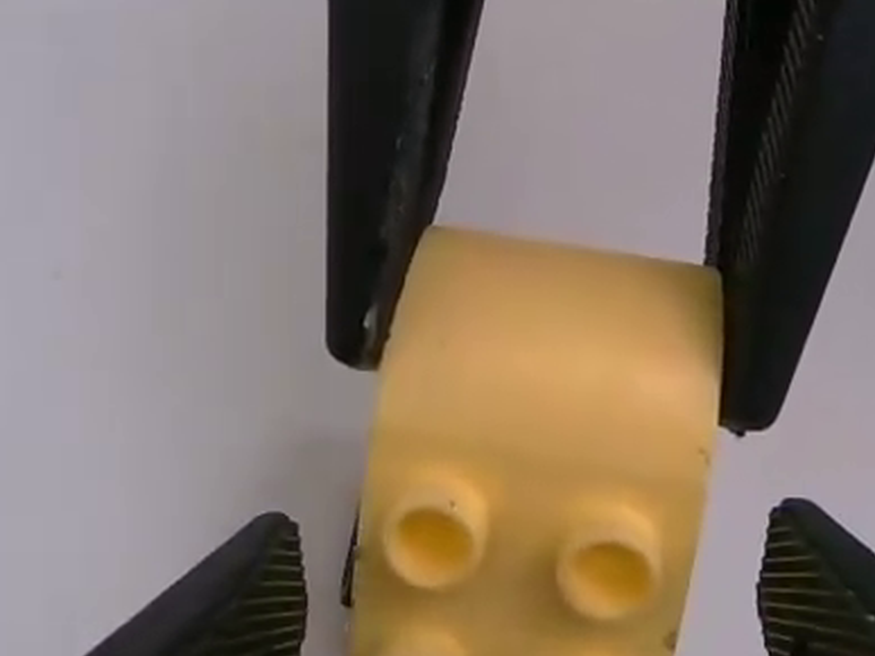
Please tell me the depth of the block as seen from the camera. (Unit: cm)
Answer: approximately 7.8 cm
What two moves in the plane normal to the approach direction would put the TCP in line with the block in cm?
Answer: left 0.0 cm / up 1.9 cm
